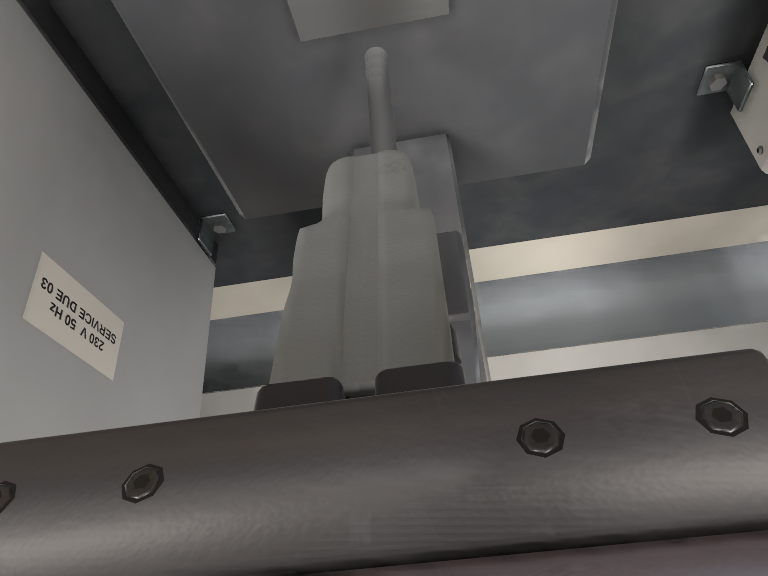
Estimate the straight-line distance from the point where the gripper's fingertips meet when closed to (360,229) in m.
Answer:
0.036

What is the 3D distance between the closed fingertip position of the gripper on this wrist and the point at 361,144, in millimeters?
219

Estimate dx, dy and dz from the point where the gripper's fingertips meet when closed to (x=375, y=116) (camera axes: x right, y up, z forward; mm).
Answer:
(-2, 46, 83)

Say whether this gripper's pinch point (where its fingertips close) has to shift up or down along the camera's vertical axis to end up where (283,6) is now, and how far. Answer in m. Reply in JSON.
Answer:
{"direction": "up", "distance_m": 0.112}

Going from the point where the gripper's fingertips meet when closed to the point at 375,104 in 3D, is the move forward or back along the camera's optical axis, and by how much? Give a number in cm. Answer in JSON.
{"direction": "forward", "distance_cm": 8.6}

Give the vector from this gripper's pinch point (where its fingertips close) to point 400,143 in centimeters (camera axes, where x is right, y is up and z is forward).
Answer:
(1.2, 6.5, 20.4)

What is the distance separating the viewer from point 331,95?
0.328 m

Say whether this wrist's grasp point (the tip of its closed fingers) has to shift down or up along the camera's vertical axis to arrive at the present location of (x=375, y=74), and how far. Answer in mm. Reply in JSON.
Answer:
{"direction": "up", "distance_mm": 67}

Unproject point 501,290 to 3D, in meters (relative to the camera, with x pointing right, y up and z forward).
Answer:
(0.133, -0.003, 0.675)

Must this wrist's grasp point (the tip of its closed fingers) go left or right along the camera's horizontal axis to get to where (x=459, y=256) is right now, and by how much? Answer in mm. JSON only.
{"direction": "right", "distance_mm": 30}

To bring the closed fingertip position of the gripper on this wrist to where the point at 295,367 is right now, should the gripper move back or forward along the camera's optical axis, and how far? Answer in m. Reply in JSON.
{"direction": "back", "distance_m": 0.063}

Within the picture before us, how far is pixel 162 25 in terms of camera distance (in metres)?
0.286

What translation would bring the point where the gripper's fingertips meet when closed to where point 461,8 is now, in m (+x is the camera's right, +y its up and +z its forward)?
(0.039, 0.114, 0.137)

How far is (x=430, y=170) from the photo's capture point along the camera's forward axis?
34.1 centimetres

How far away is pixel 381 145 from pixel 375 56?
53 mm

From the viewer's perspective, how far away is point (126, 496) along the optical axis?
64 mm

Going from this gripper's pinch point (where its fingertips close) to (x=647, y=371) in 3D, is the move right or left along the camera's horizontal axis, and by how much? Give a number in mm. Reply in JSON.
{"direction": "right", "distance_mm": 31}

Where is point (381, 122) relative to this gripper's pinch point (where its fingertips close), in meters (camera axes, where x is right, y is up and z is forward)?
(0.001, 0.043, 0.080)
